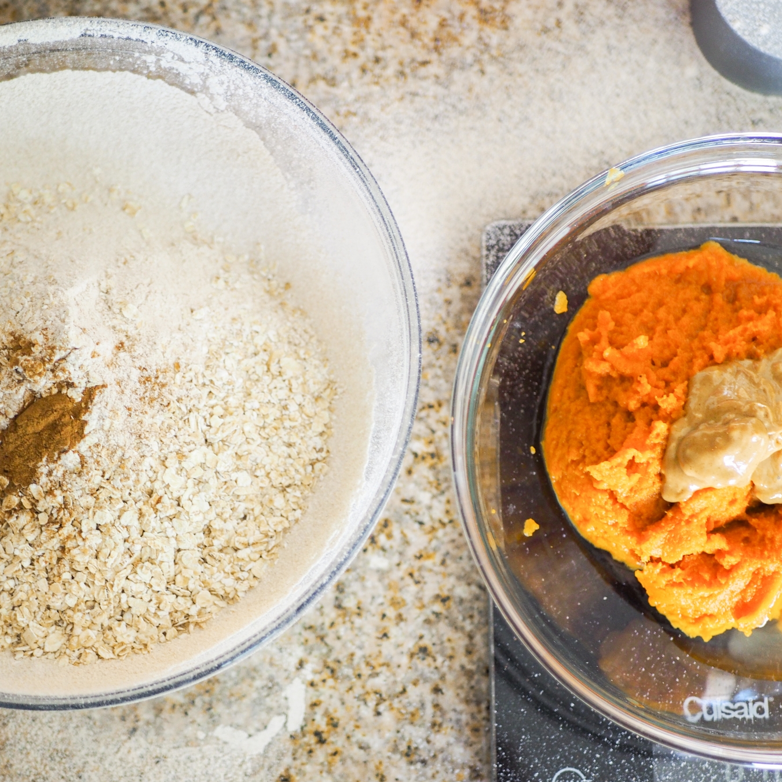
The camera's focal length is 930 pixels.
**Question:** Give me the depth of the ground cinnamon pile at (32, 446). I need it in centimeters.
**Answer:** Its depth is about 29.0 centimeters.

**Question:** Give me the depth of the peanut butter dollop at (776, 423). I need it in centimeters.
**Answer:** Its depth is about 27.9 centimeters.

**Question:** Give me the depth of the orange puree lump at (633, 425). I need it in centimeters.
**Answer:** Its depth is about 29.1 centimeters.

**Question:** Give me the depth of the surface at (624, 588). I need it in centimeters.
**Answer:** Its depth is about 33.9 centimeters.

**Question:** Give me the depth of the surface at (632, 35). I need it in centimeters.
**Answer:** Its depth is about 37.2 centimeters.

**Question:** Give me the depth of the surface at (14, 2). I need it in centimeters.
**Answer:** Its depth is about 36.8 centimeters.

